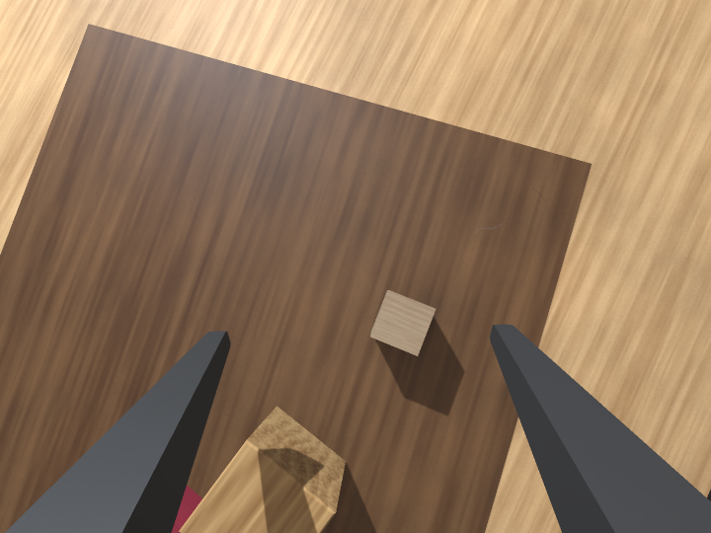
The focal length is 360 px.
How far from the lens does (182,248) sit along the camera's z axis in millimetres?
190

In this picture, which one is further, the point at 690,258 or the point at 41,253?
the point at 41,253

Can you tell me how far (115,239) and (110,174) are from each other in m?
0.04

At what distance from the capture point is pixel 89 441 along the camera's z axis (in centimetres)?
18.5

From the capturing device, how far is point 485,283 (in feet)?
0.59

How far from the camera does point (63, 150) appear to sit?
0.652 ft

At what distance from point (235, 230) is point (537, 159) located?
6.34 inches

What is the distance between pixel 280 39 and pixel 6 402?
244mm

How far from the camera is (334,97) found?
0.19 meters

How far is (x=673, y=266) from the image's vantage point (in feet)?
0.57

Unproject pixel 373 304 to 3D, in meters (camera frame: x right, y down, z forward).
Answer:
(0.009, 0.019, 0.182)

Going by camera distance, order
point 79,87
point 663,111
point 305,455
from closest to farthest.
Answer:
point 305,455 < point 663,111 < point 79,87

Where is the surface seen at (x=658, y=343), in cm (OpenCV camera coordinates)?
(14.6, 3.7, 17.3)

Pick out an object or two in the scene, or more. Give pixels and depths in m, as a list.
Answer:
- block (274, 484): 0.136 m
- cube (402, 323): 0.158 m

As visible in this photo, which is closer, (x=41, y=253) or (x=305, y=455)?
(x=305, y=455)

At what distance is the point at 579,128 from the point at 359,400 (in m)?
0.18

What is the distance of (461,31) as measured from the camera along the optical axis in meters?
0.19

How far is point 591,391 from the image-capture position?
0.17 meters
